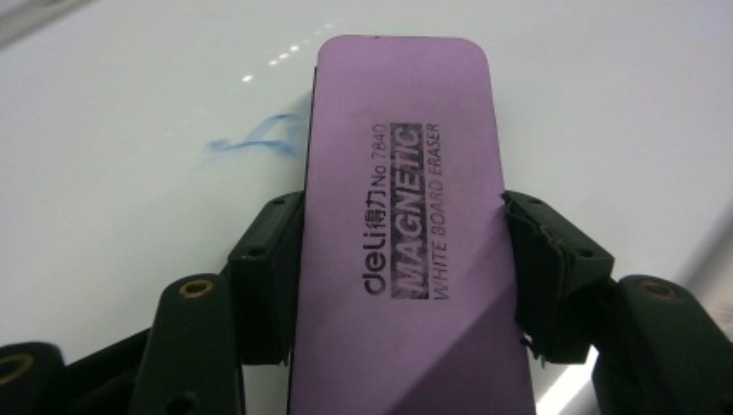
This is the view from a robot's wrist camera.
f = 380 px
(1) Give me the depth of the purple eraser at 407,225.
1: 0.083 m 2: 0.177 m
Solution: 1: 0.083 m
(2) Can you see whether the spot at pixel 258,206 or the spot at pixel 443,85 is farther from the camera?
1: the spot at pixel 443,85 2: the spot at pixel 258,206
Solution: 2: the spot at pixel 258,206
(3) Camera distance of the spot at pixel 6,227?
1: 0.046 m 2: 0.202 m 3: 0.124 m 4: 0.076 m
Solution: 3: 0.124 m
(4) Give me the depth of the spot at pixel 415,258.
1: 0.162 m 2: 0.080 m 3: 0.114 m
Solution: 2: 0.080 m
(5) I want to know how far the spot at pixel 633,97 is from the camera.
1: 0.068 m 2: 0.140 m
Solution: 2: 0.140 m
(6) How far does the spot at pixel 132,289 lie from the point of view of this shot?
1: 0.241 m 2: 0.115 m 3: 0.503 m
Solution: 2: 0.115 m
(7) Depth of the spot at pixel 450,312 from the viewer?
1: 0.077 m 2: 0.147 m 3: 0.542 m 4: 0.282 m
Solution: 1: 0.077 m
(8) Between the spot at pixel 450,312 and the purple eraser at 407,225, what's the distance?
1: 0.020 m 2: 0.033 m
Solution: 1: 0.020 m
